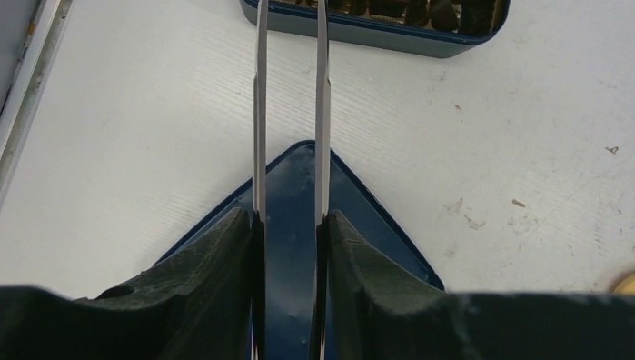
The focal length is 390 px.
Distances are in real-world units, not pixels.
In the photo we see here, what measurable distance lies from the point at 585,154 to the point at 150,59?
367 mm

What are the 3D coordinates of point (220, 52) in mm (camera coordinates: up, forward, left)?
(101, 304, 77)

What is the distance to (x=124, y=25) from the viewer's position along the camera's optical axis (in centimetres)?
29.6

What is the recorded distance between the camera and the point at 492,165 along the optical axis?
33.2 centimetres

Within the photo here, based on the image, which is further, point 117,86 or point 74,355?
point 117,86

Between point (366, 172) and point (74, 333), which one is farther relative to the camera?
point (366, 172)

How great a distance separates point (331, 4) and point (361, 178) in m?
0.135

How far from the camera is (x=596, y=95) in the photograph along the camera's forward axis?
33.3 cm

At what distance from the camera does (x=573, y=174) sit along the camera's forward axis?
0.339 metres

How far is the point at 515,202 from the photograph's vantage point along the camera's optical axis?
0.338m

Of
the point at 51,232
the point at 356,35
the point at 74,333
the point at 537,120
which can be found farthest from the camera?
the point at 537,120

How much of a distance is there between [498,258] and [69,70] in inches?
15.09

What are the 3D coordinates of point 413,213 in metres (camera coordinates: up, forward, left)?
(-0.027, 0.331, -0.080)

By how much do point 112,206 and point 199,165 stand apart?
78 millimetres

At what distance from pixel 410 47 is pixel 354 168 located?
10.2 cm

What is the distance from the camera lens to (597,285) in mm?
352

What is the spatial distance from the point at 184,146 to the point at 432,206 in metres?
0.209

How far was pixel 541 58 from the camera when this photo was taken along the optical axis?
32.6 cm

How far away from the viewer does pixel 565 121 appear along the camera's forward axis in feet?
1.094

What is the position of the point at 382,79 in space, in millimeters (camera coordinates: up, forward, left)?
(81, 317, -52)

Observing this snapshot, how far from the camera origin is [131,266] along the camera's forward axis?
0.317 meters

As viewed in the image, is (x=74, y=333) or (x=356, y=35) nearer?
(x=74, y=333)

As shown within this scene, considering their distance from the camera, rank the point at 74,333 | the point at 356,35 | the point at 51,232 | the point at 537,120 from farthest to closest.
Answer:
the point at 537,120
the point at 51,232
the point at 356,35
the point at 74,333
